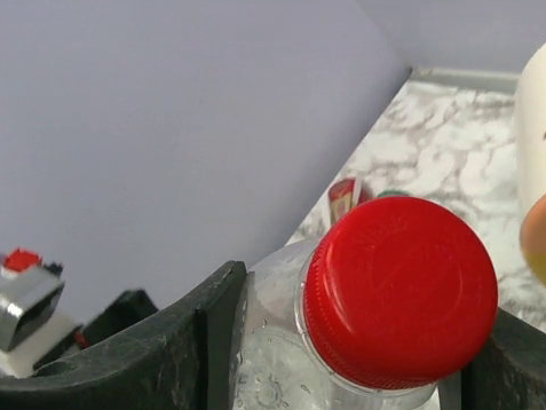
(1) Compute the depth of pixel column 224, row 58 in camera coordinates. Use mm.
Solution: Roughly 828 millimeters.
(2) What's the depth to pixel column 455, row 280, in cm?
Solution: Roughly 8.5 centimeters.
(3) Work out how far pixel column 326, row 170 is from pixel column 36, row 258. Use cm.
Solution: Roughly 66.1 centimeters.
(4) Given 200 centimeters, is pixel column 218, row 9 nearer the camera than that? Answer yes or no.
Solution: Yes.
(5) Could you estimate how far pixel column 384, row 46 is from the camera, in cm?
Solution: Roughly 95.2 centimeters.
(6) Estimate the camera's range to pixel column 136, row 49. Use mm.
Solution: Roughly 768 millimeters.
